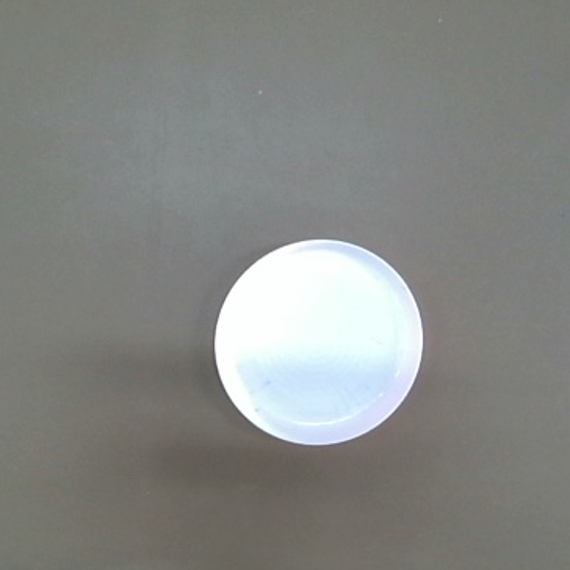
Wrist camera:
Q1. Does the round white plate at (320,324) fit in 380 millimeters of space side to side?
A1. Yep.

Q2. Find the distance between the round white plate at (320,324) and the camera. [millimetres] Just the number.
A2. 545

